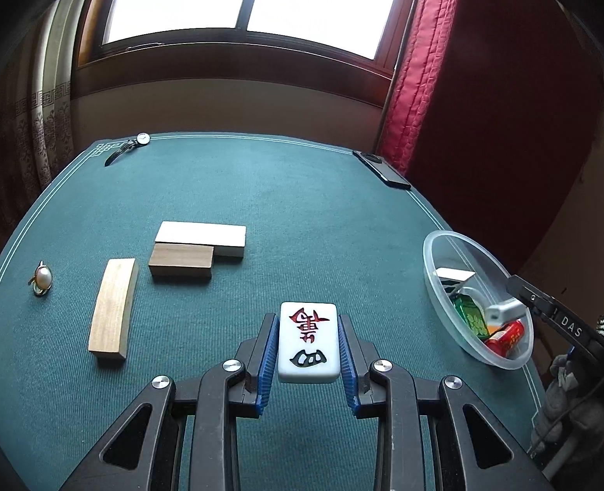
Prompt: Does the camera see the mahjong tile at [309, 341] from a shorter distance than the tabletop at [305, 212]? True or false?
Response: True

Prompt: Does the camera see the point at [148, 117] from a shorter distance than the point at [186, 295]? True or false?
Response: False

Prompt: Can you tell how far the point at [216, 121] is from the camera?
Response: 23.6 inches or so.

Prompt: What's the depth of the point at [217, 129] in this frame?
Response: Somewhere near 24.3 inches.

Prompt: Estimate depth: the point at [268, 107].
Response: Its depth is about 24.1 inches.

